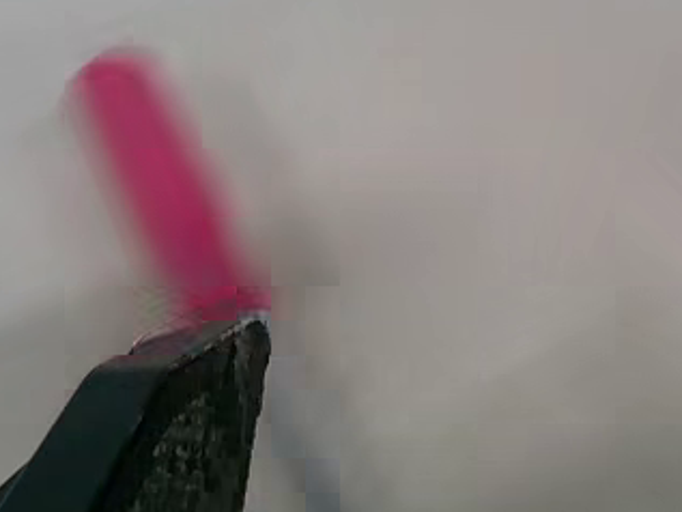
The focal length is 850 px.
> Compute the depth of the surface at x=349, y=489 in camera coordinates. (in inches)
5.7 in
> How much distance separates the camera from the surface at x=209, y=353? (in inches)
3.4 in
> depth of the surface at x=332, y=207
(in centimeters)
18.6 cm
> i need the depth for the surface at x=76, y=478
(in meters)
0.066 m
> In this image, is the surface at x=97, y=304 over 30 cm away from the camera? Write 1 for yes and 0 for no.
0
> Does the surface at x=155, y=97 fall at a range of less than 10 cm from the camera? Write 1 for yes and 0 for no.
0
